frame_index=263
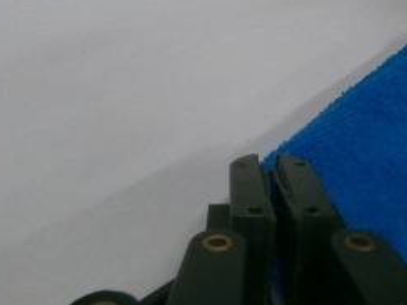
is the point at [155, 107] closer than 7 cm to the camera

no

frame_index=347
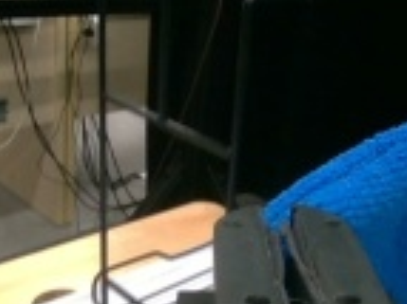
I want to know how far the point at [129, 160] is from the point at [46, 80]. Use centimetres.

The point at [129, 160] and the point at [46, 80] are 46.7 cm apart.

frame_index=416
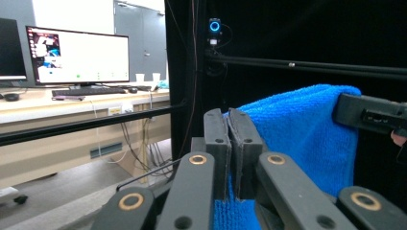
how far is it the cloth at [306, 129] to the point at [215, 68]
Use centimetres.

The estimated distance from the point at [215, 68] to the cloth at [306, 129] is 126.9 cm.

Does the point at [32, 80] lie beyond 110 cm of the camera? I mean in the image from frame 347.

yes

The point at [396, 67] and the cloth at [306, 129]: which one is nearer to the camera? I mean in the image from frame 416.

Looking at the point at [396, 67] and the cloth at [306, 129], what sits nearer the lens is the cloth at [306, 129].

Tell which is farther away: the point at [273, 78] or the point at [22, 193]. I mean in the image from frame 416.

Given the point at [273, 78] and the point at [22, 193], the farther one from the lens is the point at [22, 193].

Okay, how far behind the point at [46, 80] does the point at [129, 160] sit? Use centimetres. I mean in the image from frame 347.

Subtracting the depth of the point at [46, 80] from that of the point at [129, 160] gives 38.4 cm.

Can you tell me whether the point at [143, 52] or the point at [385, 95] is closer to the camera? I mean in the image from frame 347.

When the point at [143, 52] and the point at [385, 95] are compared by distance to the camera, the closer is the point at [385, 95].

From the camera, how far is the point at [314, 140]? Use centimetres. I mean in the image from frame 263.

Measured from the camera, the point at [314, 140] is 10.4 cm away.

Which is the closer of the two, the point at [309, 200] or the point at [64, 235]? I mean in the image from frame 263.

Measured from the camera, the closer of the point at [309, 200] and the point at [64, 235] is the point at [309, 200].

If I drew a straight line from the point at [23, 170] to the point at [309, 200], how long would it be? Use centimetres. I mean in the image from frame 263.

The direct distance between the point at [23, 170] and the point at [309, 200] works out to 8.5 cm.

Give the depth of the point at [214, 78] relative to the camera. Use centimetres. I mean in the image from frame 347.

Along the camera's viewing axis, the point at [214, 78] is 150.8 cm out.

